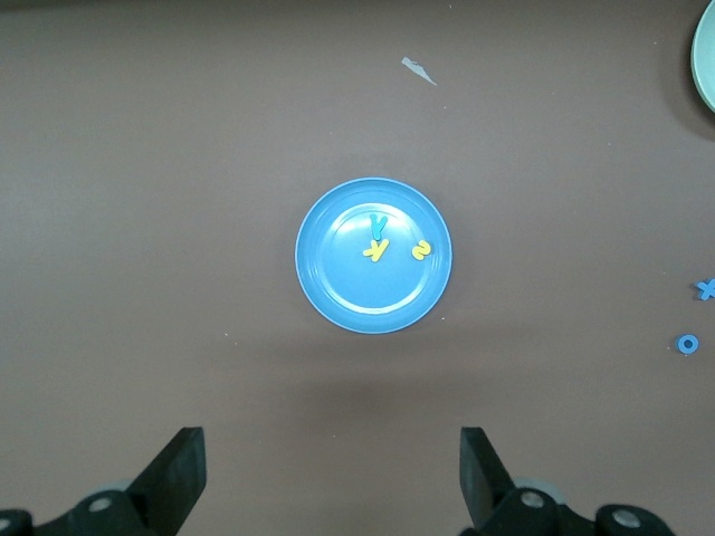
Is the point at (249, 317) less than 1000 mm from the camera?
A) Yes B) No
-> A
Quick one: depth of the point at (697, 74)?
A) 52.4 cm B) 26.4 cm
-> A
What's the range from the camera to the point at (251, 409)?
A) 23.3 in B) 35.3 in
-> A
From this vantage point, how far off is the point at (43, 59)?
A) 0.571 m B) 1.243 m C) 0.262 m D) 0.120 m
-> A
